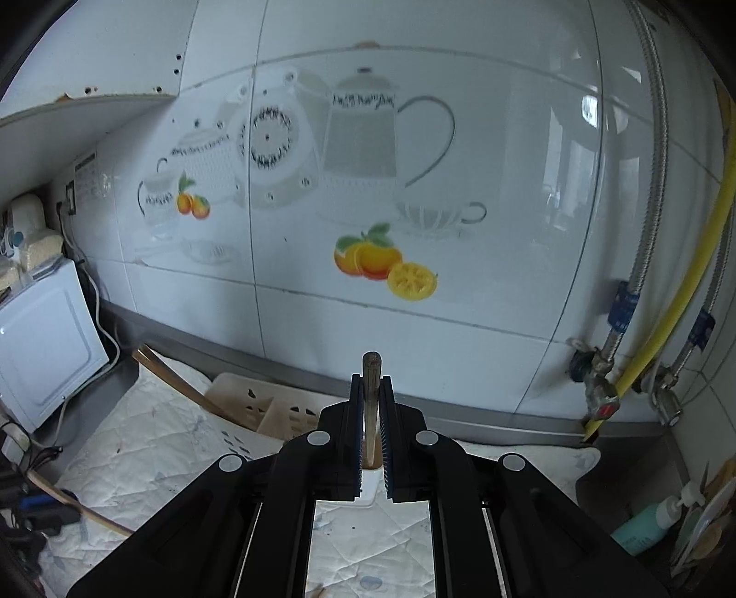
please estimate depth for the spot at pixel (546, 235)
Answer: about 20.5 cm
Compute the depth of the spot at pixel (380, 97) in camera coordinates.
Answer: about 18.7 cm
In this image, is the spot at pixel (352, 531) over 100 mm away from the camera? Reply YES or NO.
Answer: YES
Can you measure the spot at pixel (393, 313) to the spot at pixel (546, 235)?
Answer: about 16.6 cm
